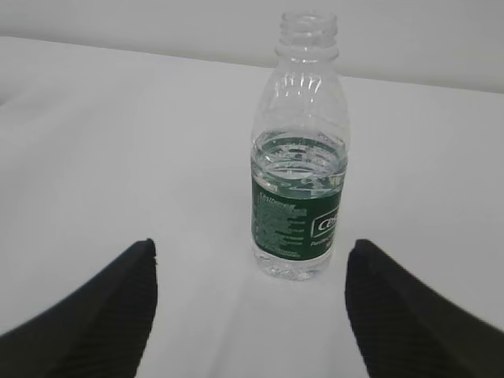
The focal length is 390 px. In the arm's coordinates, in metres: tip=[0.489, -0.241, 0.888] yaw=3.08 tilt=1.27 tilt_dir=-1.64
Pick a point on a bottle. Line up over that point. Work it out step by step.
Bottle: at (301, 157)
Spot straight below the gripper: below the image
Error right in the image ≈ 0.033 m
Error up in the image ≈ 0.104 m
Image right, in the arm's axes = (cos(yaw), sin(yaw)) = (cos(3.08), sin(3.08)) = (-0.998, 0.062)
Image up, in the arm's axes = (-sin(yaw), cos(yaw)) = (-0.062, -0.998)
Move = error right * image right + error up * image up = 0.033 * (-0.998, 0.062) + 0.104 * (-0.062, -0.998) = (-0.039, -0.102) m
Goal = tip + move = (0.489, -0.241) + (-0.039, -0.102) = (0.450, -0.343) m
Distance to move = sqrt((-0.039)^2 + (-0.102)^2) = 0.109 m
Already lined up (within 0.02 m)? 0.109 >= 0.02, so no
